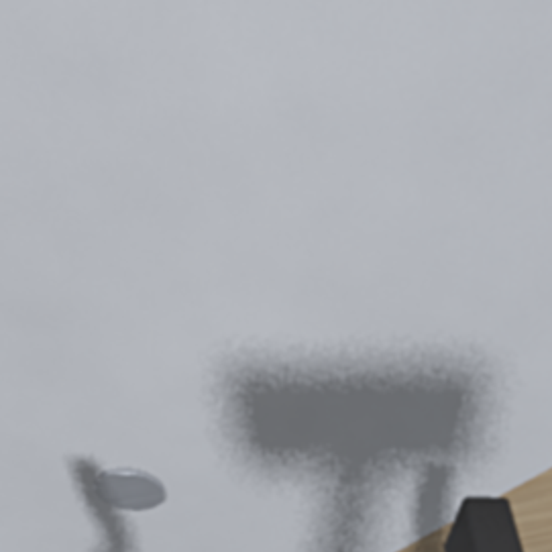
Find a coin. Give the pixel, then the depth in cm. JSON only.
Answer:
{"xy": [129, 489], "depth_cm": 19.4}

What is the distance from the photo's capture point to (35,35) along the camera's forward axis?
11.2 cm

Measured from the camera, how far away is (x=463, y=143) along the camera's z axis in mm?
122

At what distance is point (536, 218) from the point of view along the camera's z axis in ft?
0.43

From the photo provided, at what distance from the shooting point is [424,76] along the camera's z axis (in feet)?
0.38

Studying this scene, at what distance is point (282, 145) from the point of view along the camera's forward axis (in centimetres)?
12.3

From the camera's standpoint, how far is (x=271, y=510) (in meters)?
0.20

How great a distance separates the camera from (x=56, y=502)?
20.4 centimetres

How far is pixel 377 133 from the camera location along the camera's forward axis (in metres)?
0.12
